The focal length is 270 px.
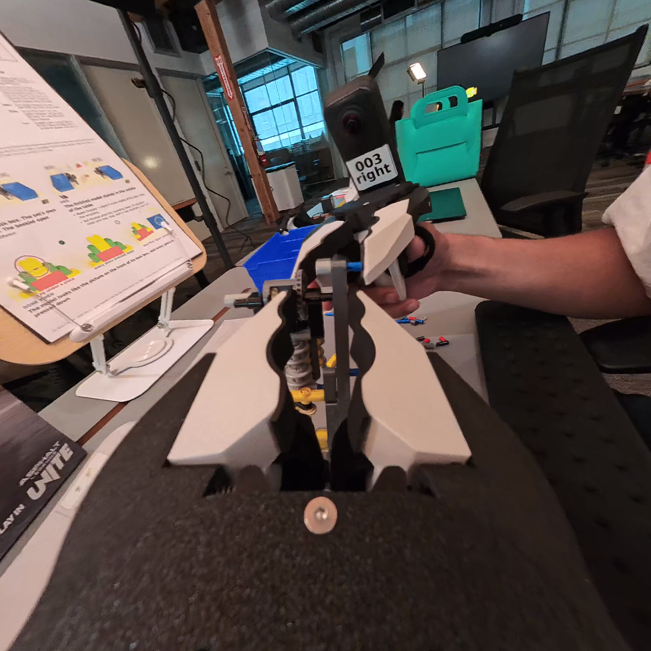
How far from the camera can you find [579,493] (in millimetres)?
191

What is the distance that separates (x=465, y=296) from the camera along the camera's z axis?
452mm

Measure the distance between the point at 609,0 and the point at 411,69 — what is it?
312.3cm

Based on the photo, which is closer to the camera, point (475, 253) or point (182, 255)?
point (475, 253)

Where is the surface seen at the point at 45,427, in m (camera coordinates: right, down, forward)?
(-0.327, 0.119, 0.319)

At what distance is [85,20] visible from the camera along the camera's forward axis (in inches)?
128.44

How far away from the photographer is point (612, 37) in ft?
14.720

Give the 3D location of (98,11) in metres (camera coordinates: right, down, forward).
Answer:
(-2.813, -3.894, 3.389)

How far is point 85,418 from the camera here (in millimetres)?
420

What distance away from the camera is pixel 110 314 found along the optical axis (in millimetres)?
378

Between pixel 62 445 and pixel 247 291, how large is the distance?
1.476 ft

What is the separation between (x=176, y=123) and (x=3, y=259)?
5528mm

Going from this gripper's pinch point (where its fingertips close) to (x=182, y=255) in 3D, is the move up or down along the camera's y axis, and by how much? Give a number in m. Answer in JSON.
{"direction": "up", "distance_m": 0.117}

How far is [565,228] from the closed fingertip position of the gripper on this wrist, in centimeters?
112.0

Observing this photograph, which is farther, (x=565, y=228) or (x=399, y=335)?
(x=565, y=228)

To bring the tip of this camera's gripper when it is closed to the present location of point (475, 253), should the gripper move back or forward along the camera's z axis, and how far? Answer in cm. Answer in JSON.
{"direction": "forward", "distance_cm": 14.0}

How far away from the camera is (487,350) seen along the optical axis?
12.85 inches

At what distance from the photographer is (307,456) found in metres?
0.118

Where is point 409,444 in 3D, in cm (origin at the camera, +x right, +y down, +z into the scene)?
(2.0, 2.9, 6.6)

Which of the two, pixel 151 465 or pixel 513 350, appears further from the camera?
pixel 513 350

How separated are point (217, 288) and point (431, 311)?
0.573 meters

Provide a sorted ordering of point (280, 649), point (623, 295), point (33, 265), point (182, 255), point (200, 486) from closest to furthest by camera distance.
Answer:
point (280, 649) → point (200, 486) → point (623, 295) → point (33, 265) → point (182, 255)

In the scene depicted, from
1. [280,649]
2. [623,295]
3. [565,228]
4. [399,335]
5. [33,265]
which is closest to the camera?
[280,649]

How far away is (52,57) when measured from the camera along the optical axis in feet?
10.104

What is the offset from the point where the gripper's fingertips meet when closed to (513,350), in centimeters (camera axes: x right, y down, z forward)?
(21.4, 4.3, 15.8)

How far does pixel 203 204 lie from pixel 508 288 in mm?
787
